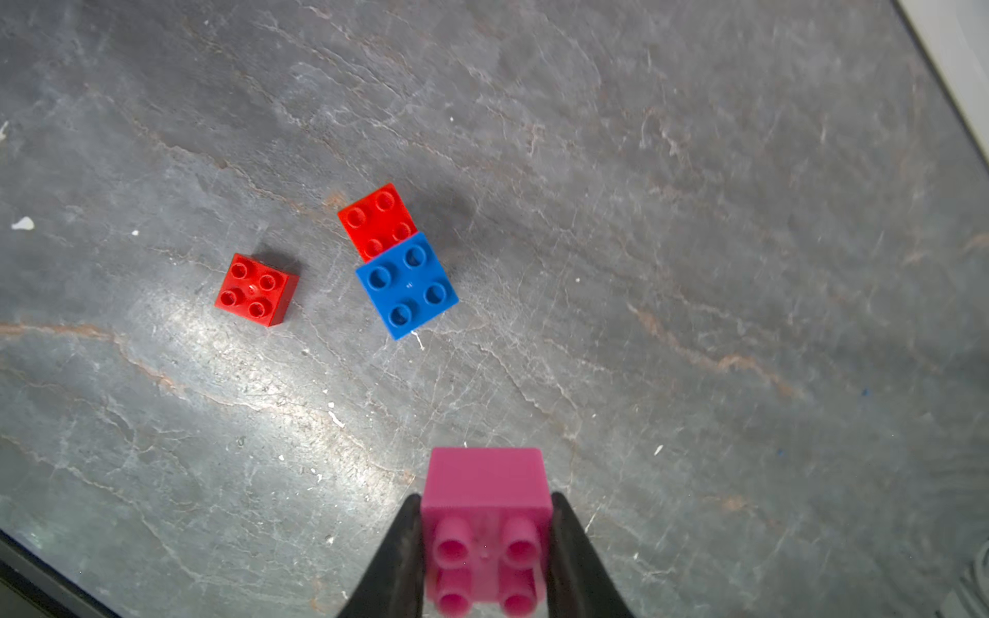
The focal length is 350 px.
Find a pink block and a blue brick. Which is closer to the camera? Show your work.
Pink block: pixel (486, 509), depth ≈ 8.1 cm
Blue brick: pixel (403, 279), depth ≈ 14.2 cm
Comparison: 8.1 < 14.2
Answer: pink block
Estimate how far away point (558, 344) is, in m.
0.256
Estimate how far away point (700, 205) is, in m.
0.268
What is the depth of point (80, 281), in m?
0.205
